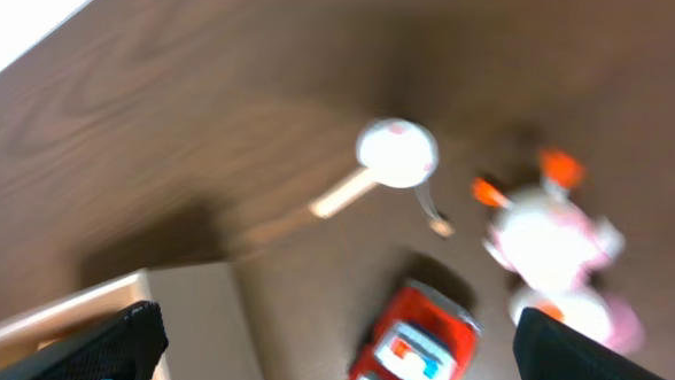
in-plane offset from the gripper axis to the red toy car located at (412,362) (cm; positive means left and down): [-4.4, 9.9]
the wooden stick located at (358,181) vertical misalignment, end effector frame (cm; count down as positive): 3.7
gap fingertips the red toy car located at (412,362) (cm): 13.5
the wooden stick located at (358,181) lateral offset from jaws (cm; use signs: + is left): -1.8
